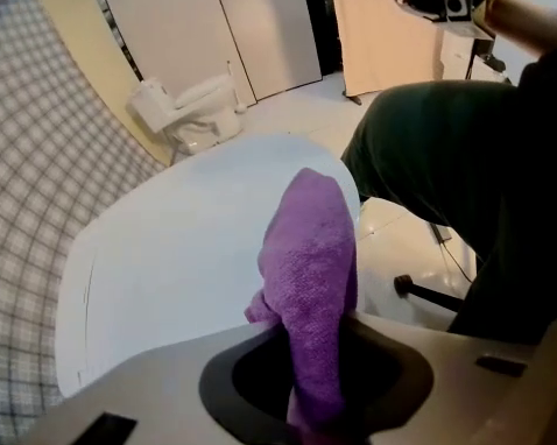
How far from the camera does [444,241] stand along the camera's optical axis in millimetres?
482

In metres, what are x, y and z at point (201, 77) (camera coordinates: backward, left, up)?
(-1.327, 0.761, 1.314)

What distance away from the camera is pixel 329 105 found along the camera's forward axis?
1233 millimetres

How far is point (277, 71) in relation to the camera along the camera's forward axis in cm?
146.3

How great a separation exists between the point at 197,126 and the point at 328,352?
1.59m

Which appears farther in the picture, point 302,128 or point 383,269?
point 302,128

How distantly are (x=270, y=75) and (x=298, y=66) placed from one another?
1.009ft

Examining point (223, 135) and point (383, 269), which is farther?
point (223, 135)

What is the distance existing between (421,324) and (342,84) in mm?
2031

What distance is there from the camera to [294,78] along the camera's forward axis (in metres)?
1.54

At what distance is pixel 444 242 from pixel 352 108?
3.804 feet

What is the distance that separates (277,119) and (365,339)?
1.53m

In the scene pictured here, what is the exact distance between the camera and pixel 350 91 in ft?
3.61

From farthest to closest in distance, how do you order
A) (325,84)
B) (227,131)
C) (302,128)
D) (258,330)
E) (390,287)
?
(325,84) → (227,131) → (302,128) → (390,287) → (258,330)

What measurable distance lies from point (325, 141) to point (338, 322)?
109.3 centimetres

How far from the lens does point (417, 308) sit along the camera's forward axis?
16.72 inches

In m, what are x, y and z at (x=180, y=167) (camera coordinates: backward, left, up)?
(-0.318, 0.190, 0.105)

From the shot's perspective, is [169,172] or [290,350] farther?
[169,172]

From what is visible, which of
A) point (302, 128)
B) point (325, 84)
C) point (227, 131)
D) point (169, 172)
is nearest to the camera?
point (169, 172)

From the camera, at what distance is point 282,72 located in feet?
4.86

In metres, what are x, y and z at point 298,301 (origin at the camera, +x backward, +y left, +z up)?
(-0.082, -0.009, -0.039)

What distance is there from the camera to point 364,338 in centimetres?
6.1

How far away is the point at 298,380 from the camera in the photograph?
2.95 inches
